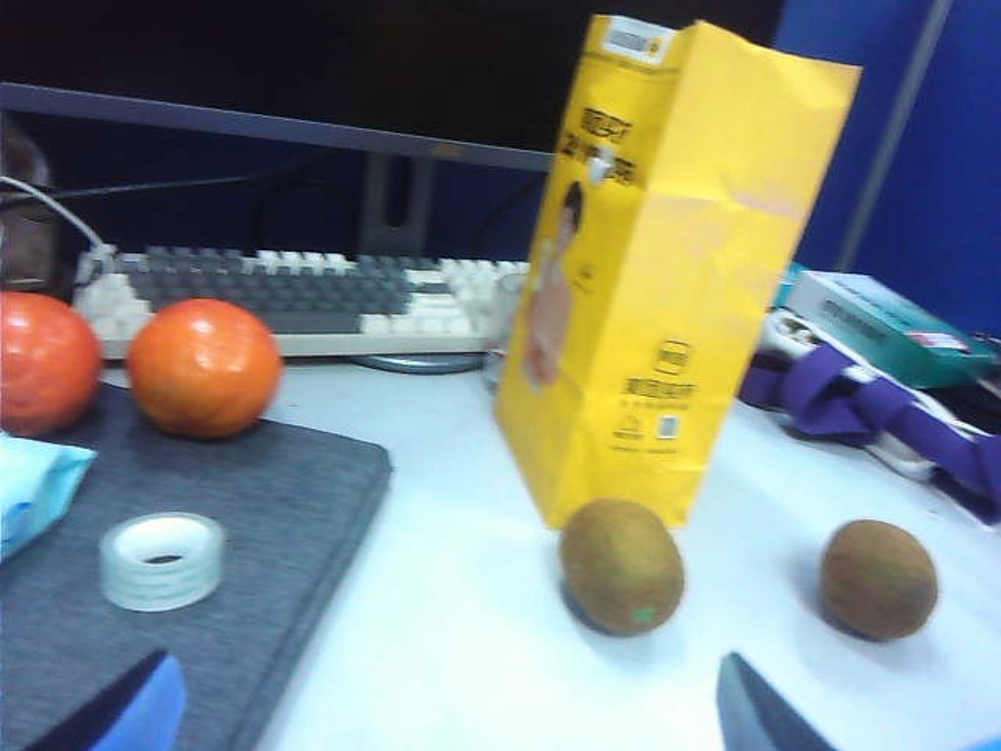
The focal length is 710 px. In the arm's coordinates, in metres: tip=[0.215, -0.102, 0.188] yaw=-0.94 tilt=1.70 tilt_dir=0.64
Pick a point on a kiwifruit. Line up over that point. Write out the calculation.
Kiwifruit: at (876, 578)
Where the gripper would land: below the picture
Offset right in the picture ≈ 0.216 m
Offset up in the picture ≈ 0.233 m
Picture right, in the arm's axes = (cos(yaw), sin(yaw)) = (cos(-0.94), sin(-0.94)) = (0.590, -0.808)
Picture up, in the arm's axes = (-sin(yaw), cos(yaw)) = (0.808, 0.590)
Move = offset right × picture right + offset up × picture up = 0.216 × (0.590, -0.808) + 0.233 × (0.808, 0.590) = (0.316, -0.037) m
New position = tip + move = (0.215, -0.102) + (0.316, -0.037) = (0.531, -0.139) m
Distance to move = √(0.316² + (-0.037)²) = 0.318 m
Already lined up (within 0.02 m)? 0.318 ≥ 0.02, so no
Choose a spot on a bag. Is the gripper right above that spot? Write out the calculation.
Bag: at (673, 265)
Where the gripper would land: below the picture
Offset right in the picture ≈ 0.092 m
Offset up in the picture ≈ 0.288 m
Picture right, in the arm's axes = (cos(yaw), sin(yaw)) = (cos(-0.94), sin(-0.94)) = (0.590, -0.808)
Picture up, in the arm's axes = (-sin(yaw), cos(yaw)) = (0.808, 0.590)
Move = offset right × picture right + offset up × picture up = 0.092 × (0.590, -0.808) + 0.288 × (0.808, 0.590) = (0.287, 0.096) m
New position = tip + move = (0.215, -0.102) + (0.287, 0.096) = (0.502, -0.006) m
Distance to move = √(0.287² + 0.096²) = 0.303 m
Lined up (within 0.02 m)? 0.303 ≥ 0.02, so no
